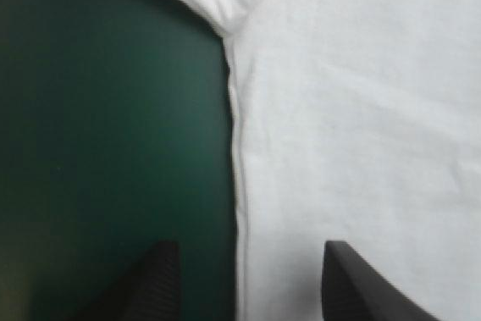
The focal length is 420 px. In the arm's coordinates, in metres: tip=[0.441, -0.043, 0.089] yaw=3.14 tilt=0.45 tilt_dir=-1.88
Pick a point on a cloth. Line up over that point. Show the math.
Cloth: pixel (380, 130)
Spot straight below the gripper: (252, 266)
Error right in the image ≈ 0.042 m
Error up in the image ≈ 0.040 m
Image right, in the arm's axes = (cos(yaw), sin(yaw)) = (cos(3.14), sin(3.14)) = (-1.000, 0.002)
Image up, in the arm's axes = (-sin(yaw), cos(yaw)) = (-0.002, -1.000)
Move = error right × image right + error up × image up = 0.042 × (-1.000, 0.002) + 0.040 × (-0.002, -1.000) = (-0.042, -0.040) m
Target = tip + move = (0.441, -0.043) + (-0.042, -0.040) = (0.399, -0.083) m
Distance to move = √((-0.042)² + (-0.040)²) = 0.058 m
Lined up to begin with (within 0.02 m)? 0.058 ≥ 0.02, so no
